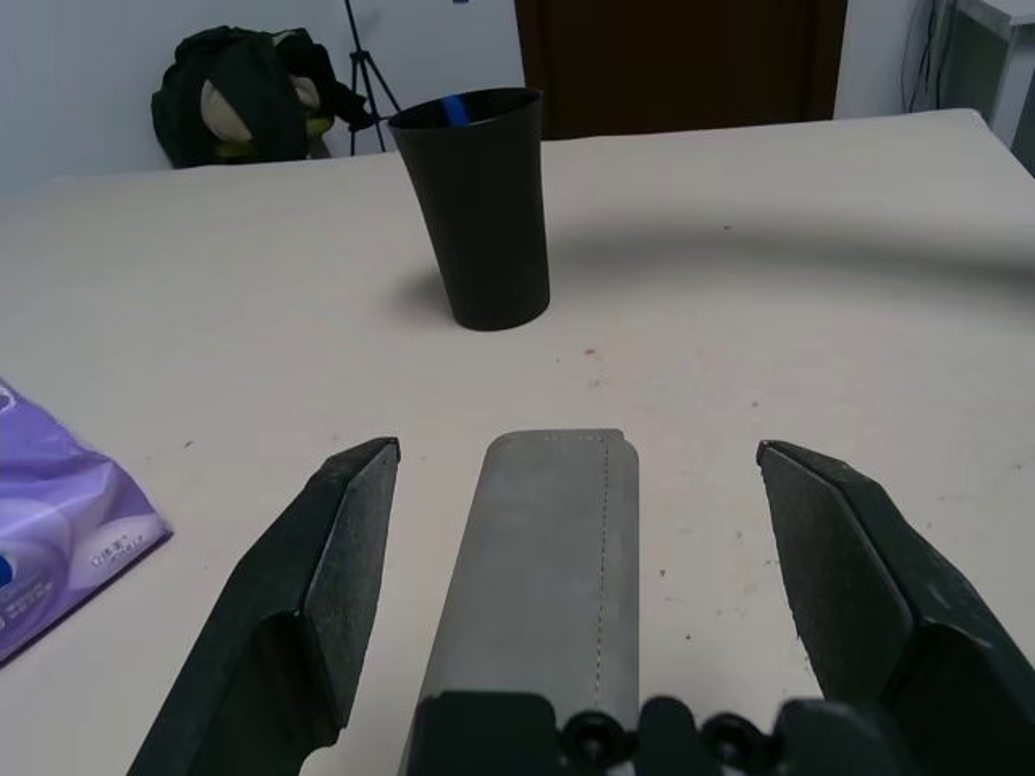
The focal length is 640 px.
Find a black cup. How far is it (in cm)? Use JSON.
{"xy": [476, 173], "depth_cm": 32.1}
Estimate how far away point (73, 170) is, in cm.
137.4
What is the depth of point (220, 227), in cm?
62.2
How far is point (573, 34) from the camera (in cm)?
192.6
